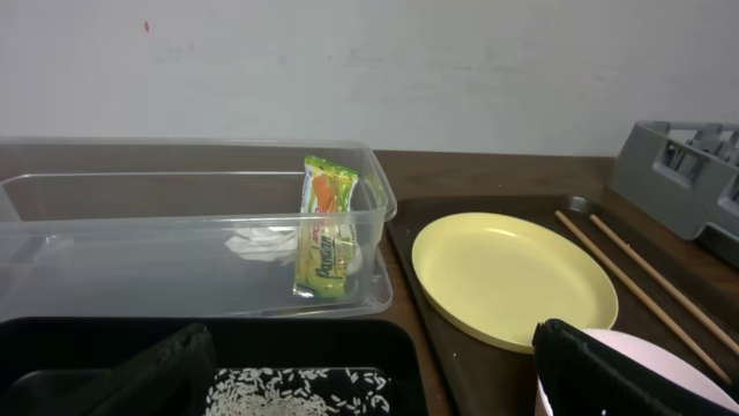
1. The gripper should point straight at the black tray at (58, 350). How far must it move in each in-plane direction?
left by 0.20 meters, down by 0.12 meters
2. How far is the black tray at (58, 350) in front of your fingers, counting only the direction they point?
0.10 meters
